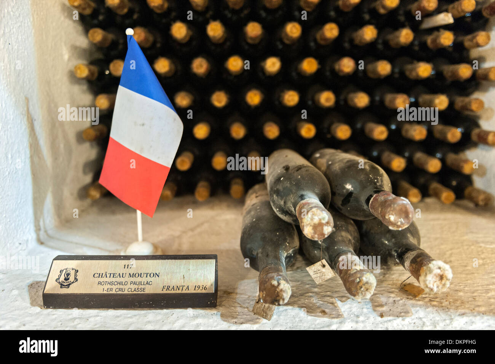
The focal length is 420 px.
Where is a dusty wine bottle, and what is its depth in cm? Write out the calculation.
Pixel: (268, 245)
Endpoints: (255, 185), (280, 304)
Span in the image = √((280 - 255)² + (304 - 185)²) = 122 px
Physical span ≈ 13.6 cm
Depth = focal length × physical span / span in the image = 420 × 13.6 / 122 = 46.8 cm
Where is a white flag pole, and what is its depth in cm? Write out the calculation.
Pixel: (139, 243)
Endpoints: (128, 27), (141, 253)
Span in the image = √((141 - 128)² + (253 - 27)²) = 226 px
Physical span ≈ 29.7 cm
Depth = focal length × physical span / span in the image = 420 × 29.7 / 226 = 55.2 cm
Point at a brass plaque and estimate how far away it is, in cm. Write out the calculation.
Pixel: (132, 281)
Endpoints: (46, 283), (217, 280)
Span in the image = √((217 - 46)² + (283 - 280)²) = 171 px
Physical span ≈ 18.2 cm
Depth = focal length × physical span / span in the image = 420 × 18.2 / 171 = 44.7 cm
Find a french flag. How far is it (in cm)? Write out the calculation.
Pixel: (141, 136)
Endpoints: (132, 36), (139, 210)
Span in the image = √((139 - 132)² + (210 - 36)²) = 174 px
Physical span ≈ 20.8 cm
Depth = focal length × physical span / span in the image = 420 × 20.8 / 174 = 50.2 cm
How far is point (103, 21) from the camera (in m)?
0.648
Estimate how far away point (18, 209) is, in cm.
55.0
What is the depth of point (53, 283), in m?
0.449
